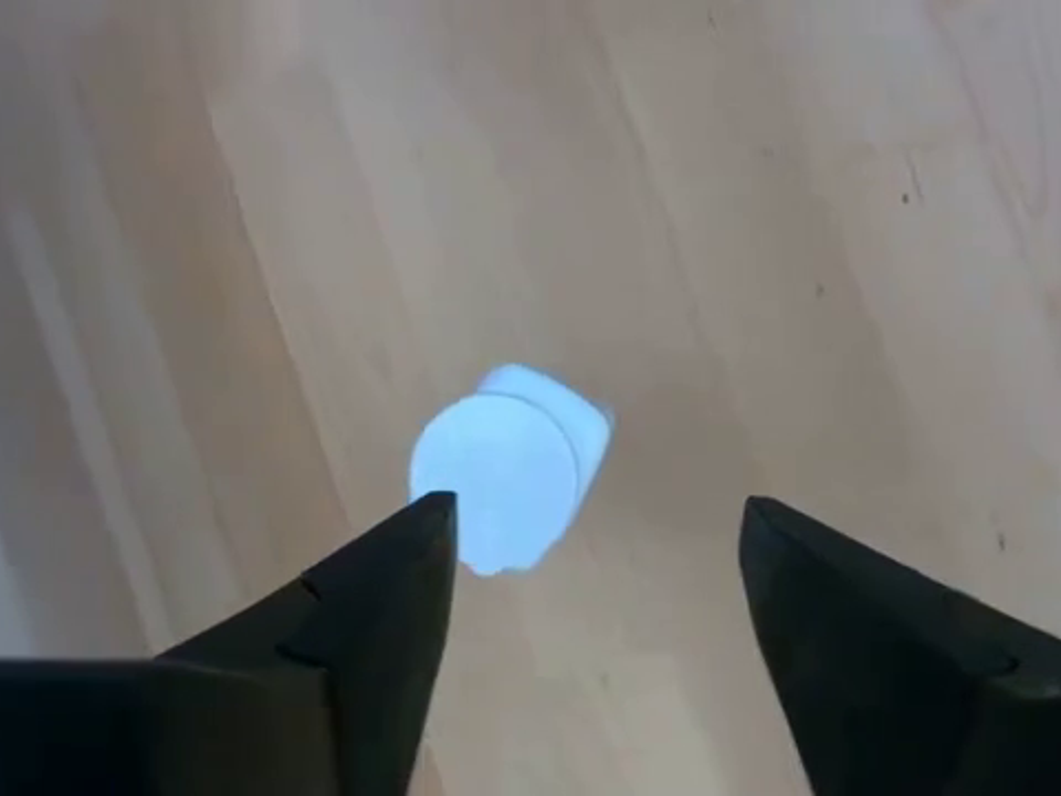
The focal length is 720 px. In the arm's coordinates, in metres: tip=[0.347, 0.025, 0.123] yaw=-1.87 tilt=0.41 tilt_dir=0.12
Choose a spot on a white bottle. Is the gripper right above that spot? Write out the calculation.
White bottle: at (513, 445)
Spot straight below the gripper: (640, 470)
Error right in the image ≈ -0.024 m
Error up in the image ≈ 0.011 m
Image right, in the arm's axes = (cos(yaw), sin(yaw)) = (cos(-1.87), sin(-1.87)) = (-0.295, -0.956)
Image up, in the arm's axes = (-sin(yaw), cos(yaw)) = (0.956, -0.295)
Move = error right · image right + error up · image up = -0.024 · (-0.295, -0.956) + 0.011 · (0.956, -0.295) = (0.018, 0.020) m
Target = tip + move = (0.347, 0.025) + (0.018, 0.020) = (0.365, 0.045) m
Length of the move = √(0.018² + 0.020²) = 0.027 m
Lined up (within 0.02 m)? 0.027 ≥ 0.02, so no
